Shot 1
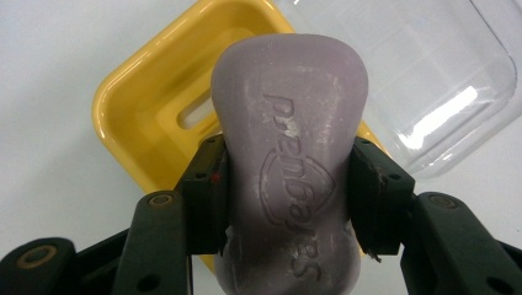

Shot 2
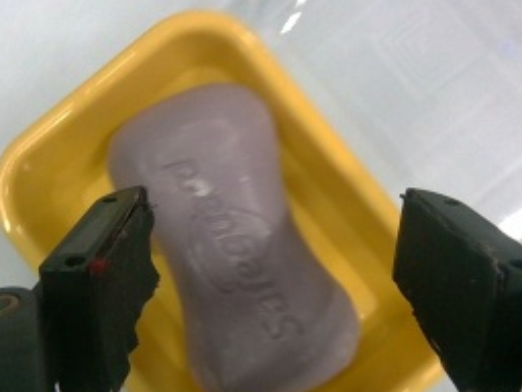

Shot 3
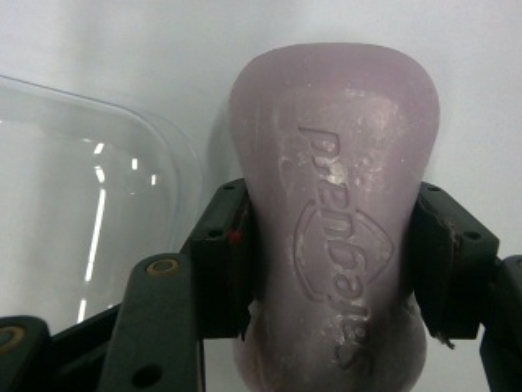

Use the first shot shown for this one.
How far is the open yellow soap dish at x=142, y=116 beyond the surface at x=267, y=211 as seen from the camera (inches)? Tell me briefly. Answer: Roughly 2.2 inches farther from the camera.
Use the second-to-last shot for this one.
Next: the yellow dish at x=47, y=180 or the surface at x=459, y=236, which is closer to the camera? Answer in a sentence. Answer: That would be the surface at x=459, y=236.
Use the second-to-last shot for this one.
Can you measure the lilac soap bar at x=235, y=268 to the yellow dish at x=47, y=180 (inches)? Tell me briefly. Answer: roughly 2.6 inches
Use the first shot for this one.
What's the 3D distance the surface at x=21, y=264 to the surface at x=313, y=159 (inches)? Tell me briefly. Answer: Roughly 2.7 inches in a straight line.
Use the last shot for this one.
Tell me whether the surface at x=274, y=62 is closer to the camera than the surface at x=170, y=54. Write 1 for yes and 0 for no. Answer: 1
